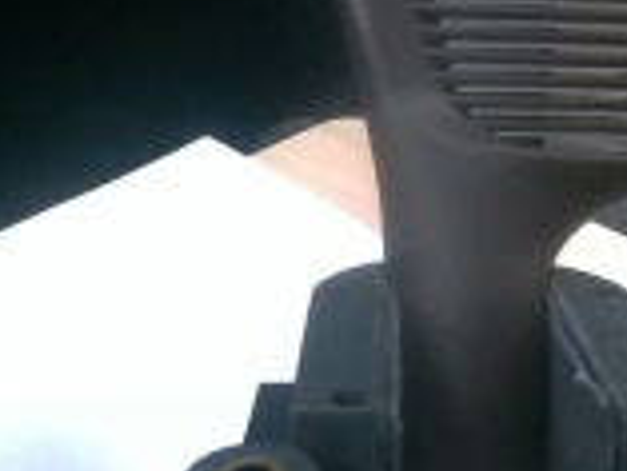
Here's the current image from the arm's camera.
In the real scene, the comb at pixel x=541, y=29 and point x=65, y=461 are separated by 27.8 centimeters, point to point.
In the real scene, point x=457, y=89 and point x=609, y=41 are separated by 1.8 centimeters, point to point.
In the real scene, point x=345, y=237 and point x=69, y=449 are separated by 16.0 centimeters, point to point.
In the real scene, point x=477, y=249 and point x=565, y=353 are separated by 1.4 centimeters, point to point.
In camera coordinates, the comb at pixel x=541, y=29 has a depth of 9.3 centimeters.
When point x=69, y=449 and point x=477, y=249 are compared by camera distance, the farther is point x=69, y=449.
Comparing point x=345, y=237 and point x=609, y=41, the smaller distance from the camera belongs to point x=609, y=41.
In the comparison between point x=65, y=461 and point x=565, y=353, the closer to the camera is point x=565, y=353.
